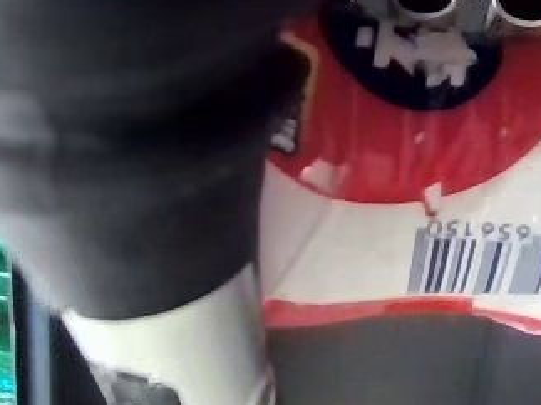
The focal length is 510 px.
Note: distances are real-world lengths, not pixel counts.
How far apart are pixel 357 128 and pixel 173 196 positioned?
3.8 centimetres

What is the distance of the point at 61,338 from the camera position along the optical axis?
0.731ft

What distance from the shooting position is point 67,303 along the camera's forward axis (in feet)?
0.238

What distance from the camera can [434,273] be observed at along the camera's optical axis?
0.089m

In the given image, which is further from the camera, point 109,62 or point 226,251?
point 226,251

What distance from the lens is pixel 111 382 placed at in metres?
0.080

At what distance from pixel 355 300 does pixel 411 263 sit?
0.012m

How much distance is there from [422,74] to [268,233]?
1.53 inches

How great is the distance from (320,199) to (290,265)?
0.012 metres

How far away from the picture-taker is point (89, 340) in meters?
0.076

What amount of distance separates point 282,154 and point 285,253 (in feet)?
0.055

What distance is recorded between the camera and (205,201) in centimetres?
6.5

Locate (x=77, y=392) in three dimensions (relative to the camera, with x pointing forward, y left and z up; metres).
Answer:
(0.235, 0.082, -0.082)

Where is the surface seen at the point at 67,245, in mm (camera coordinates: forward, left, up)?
(64, 24, -5)

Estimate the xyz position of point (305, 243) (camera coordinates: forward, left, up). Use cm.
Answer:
(8.7, -0.6, -0.7)

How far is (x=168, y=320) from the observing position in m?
0.073

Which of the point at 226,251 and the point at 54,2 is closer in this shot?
the point at 54,2

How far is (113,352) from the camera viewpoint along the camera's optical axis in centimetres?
7.6

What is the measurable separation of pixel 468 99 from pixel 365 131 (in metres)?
0.019

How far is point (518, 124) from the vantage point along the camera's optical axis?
0.083 metres
